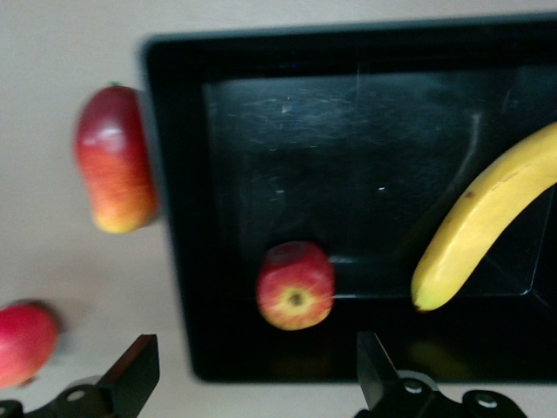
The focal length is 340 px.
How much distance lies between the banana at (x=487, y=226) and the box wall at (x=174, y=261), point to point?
Estimated: 24.2 cm.
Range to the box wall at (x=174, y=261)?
Estimated at 22.5 cm.
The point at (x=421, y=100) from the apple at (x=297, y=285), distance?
~18.0 cm
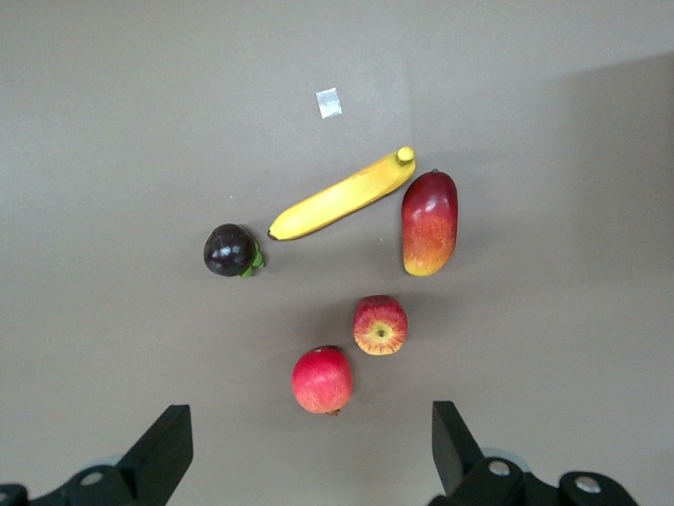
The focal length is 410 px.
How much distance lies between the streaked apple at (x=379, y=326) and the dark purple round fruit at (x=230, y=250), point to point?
Estimated: 19.1 cm.
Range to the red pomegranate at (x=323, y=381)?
Estimated at 48.4 cm.
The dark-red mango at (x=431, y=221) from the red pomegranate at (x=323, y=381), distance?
~22.3 cm
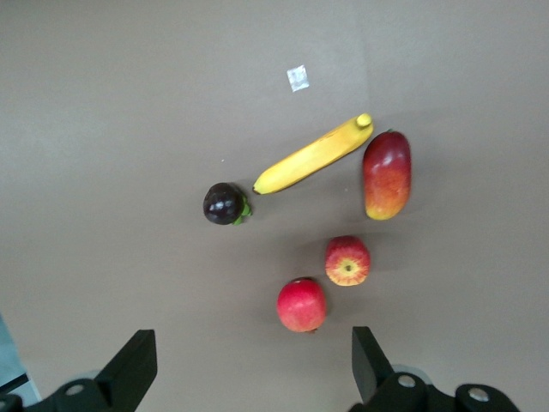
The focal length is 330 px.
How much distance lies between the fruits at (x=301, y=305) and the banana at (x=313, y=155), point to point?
Estimated: 21.7 cm.
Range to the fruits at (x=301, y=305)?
Estimated at 48.7 cm.
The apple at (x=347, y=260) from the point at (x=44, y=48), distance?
~55.6 cm
